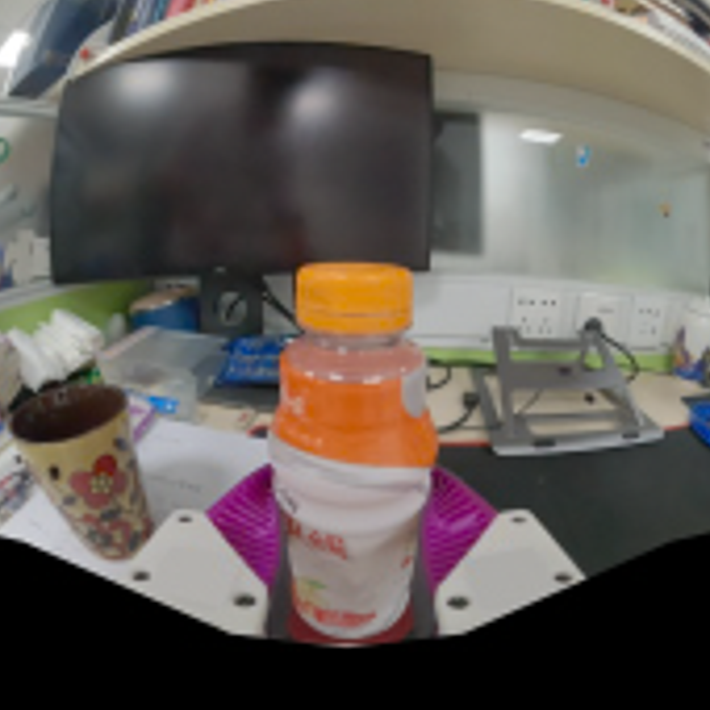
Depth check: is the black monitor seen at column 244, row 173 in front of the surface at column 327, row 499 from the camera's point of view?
No
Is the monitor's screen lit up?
No, the screen is dark.
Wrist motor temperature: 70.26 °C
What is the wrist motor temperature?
70.26 °C
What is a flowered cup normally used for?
It is normally used for holding drinks.
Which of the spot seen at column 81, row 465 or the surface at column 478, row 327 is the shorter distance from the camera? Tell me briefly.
That would be the spot seen at column 81, row 465.
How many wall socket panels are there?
There are three wall socket panels.
